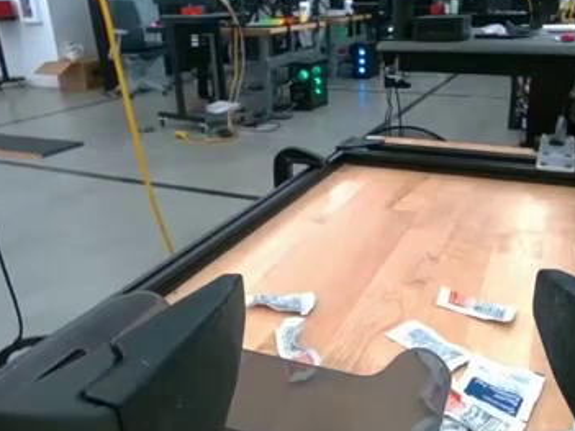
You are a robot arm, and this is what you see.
<question>If you stood where the camera is, facing the same way, which way, left or right, would you turn your head to look straight at the white packet at column 415, row 336?</question>
<answer>right</answer>
<question>Would you need to subtract from the white packet at column 415, row 336's x-coordinate to reach the centre's x?</question>
<answer>yes</answer>
